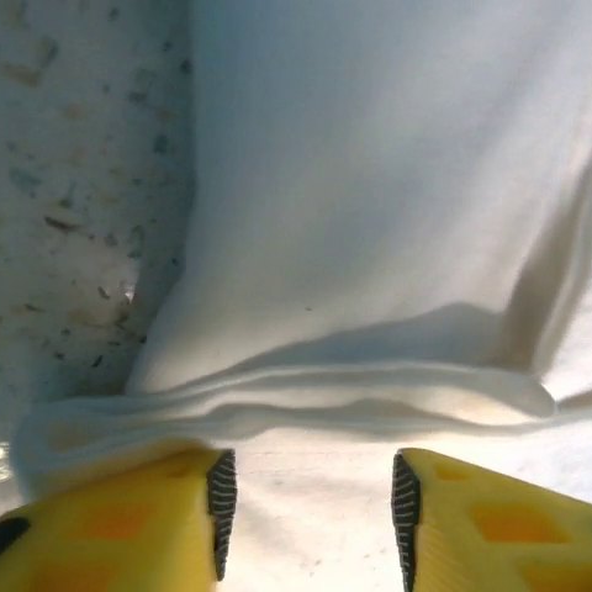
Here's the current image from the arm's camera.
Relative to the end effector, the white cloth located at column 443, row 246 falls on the right.
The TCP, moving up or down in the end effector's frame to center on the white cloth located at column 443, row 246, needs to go 4.1 cm up.
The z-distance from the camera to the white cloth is 8.7 cm.
